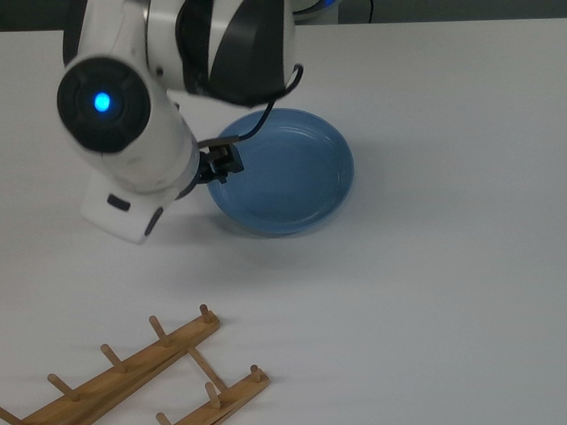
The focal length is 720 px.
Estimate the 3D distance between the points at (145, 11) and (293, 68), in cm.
12.5
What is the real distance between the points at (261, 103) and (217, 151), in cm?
17.2
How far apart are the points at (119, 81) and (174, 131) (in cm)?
6.2
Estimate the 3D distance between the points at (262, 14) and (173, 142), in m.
0.123
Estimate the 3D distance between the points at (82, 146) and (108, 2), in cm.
11.7
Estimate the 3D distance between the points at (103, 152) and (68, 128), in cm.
2.9
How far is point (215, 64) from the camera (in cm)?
57.5
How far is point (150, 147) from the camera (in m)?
0.549
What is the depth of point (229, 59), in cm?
57.1
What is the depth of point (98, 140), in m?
0.532
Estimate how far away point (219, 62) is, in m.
0.574
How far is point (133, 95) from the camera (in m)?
0.525
